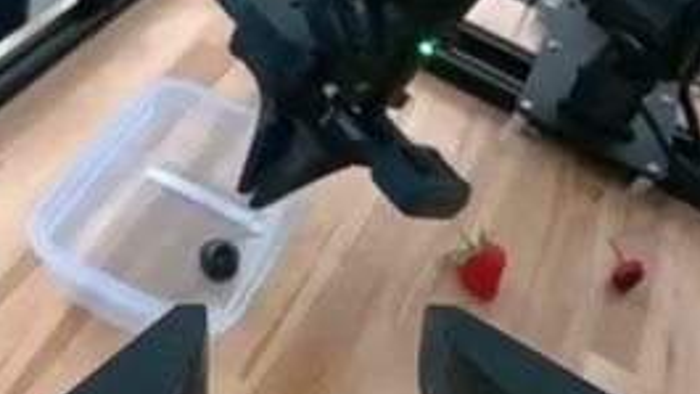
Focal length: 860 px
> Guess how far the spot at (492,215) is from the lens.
The camera is 64.5 centimeters from the spot at (492,215).
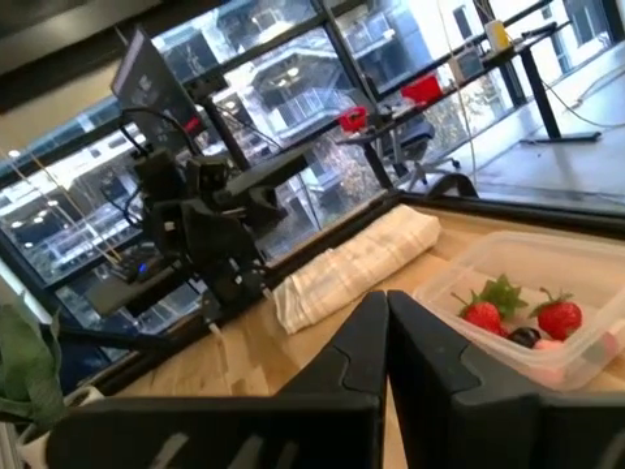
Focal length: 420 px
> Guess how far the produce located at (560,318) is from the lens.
The camera is 30.0 centimeters from the produce located at (560,318).
